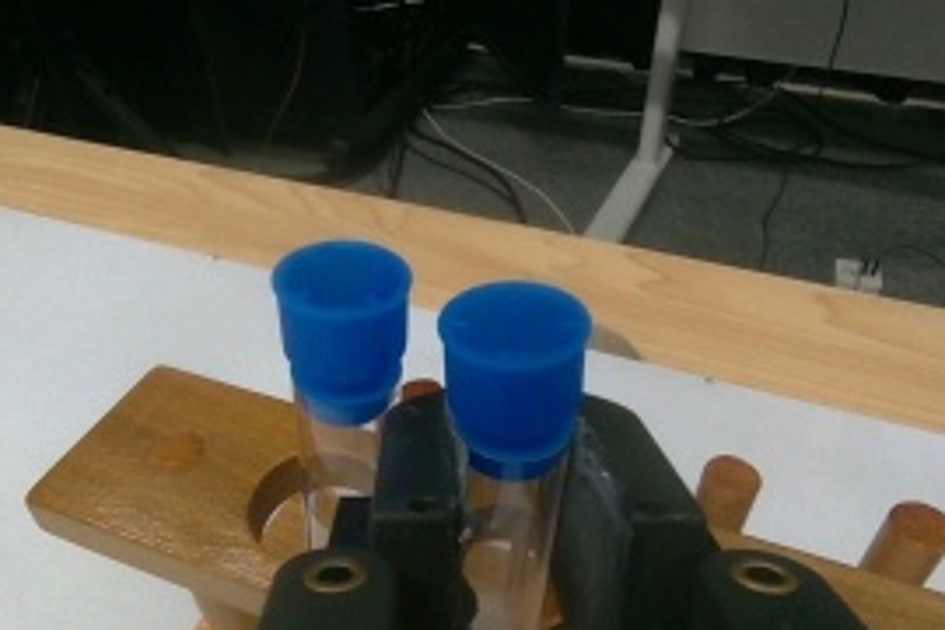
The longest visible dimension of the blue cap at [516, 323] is 1.9 cm.
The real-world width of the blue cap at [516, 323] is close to 1.2 cm.
